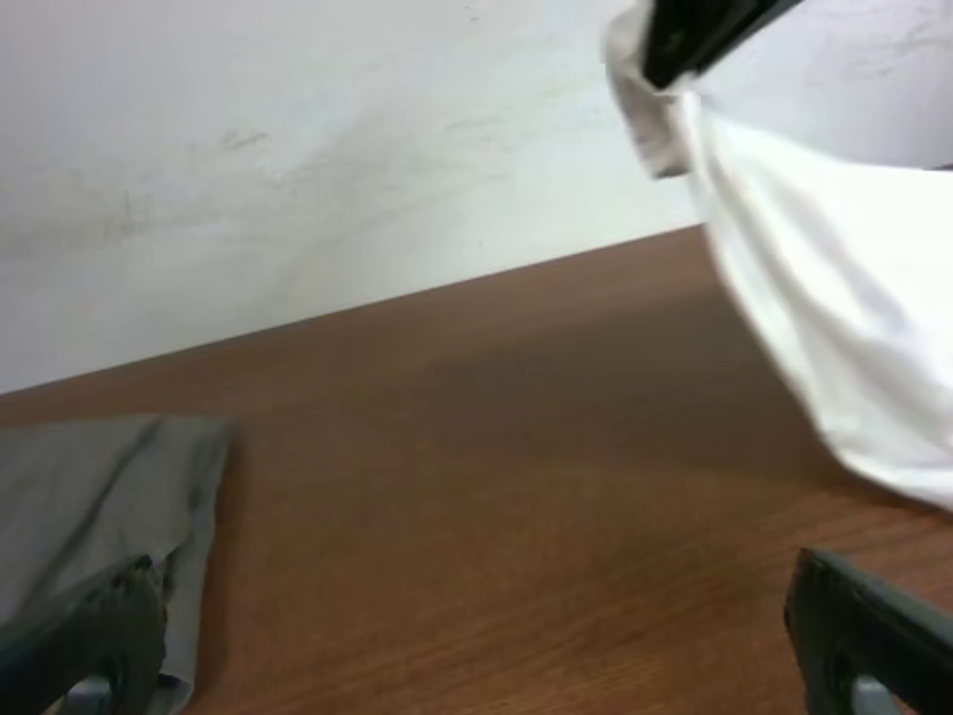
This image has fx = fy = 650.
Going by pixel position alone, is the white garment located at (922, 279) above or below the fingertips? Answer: The white garment located at (922, 279) appears above the fingertips in the picture.
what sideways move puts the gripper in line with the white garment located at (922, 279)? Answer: Looks like 188 mm right.
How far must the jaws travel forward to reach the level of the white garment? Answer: 183 mm.
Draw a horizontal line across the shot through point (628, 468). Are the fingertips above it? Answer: No.
